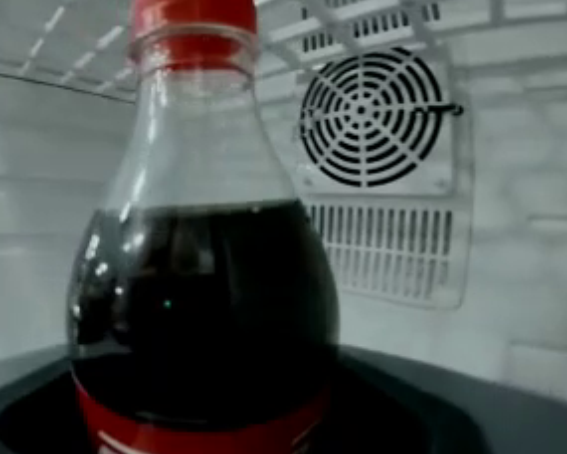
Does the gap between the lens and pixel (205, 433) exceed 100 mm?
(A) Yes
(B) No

B

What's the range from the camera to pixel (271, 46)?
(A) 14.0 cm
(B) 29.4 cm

A

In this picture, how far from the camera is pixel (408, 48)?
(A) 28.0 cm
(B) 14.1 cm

B

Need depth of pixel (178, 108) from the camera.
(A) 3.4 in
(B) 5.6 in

A

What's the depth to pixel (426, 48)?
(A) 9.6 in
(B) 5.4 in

B

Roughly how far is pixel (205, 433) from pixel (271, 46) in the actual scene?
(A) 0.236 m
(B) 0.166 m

B

